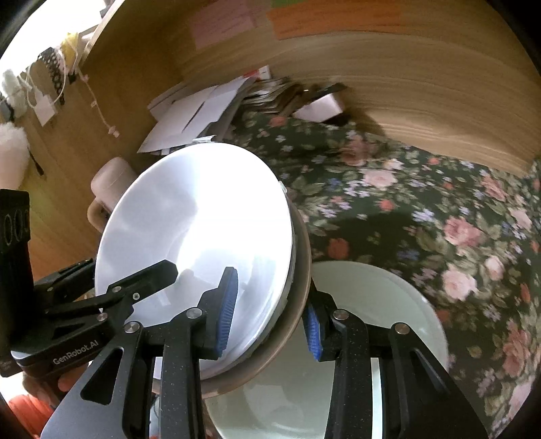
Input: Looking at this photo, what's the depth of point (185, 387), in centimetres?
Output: 4.2 centimetres
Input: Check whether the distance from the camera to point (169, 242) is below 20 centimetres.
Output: yes
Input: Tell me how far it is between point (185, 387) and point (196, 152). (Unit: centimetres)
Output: 13.5 centimetres
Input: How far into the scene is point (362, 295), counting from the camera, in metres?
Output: 0.157 metres
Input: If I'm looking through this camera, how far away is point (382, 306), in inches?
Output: 5.6 inches
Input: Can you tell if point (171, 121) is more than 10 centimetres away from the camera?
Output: yes
